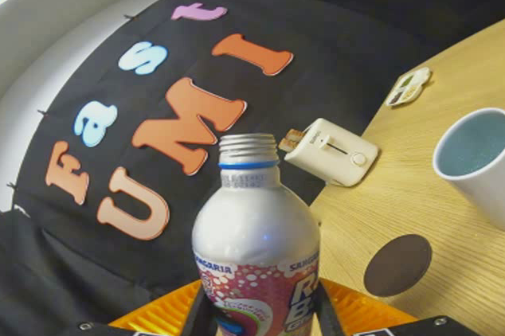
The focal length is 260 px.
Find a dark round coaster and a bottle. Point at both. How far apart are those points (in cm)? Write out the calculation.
Dark round coaster: at (401, 255), depth ≈ 24.1 cm
Bottle: at (256, 227), depth ≈ 10.1 cm
Offset in the image plane ≈ 17.1 cm
Depth offset = 24.1 - 10.1 = 14.0 cm
Straight-line distance = √(offset in the image plane² + depth offset²) = √(17.1² + 14.0²) = 22.1 cm
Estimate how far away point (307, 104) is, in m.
0.697
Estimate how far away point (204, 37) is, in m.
0.673
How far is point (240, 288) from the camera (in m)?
0.105
